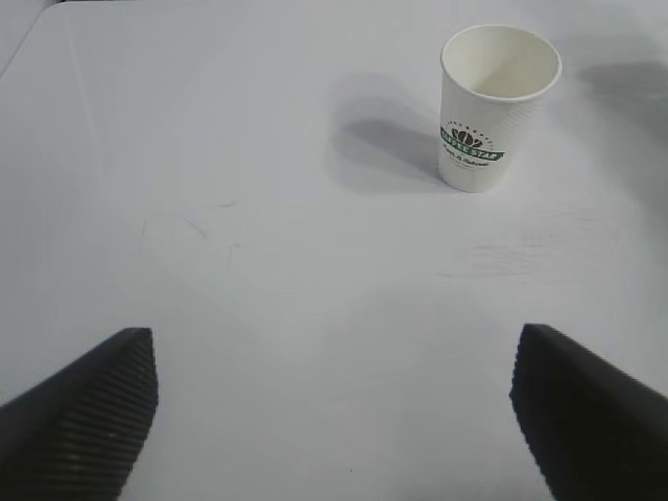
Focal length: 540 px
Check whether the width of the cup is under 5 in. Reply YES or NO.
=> YES.
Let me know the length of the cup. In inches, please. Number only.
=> 5.2
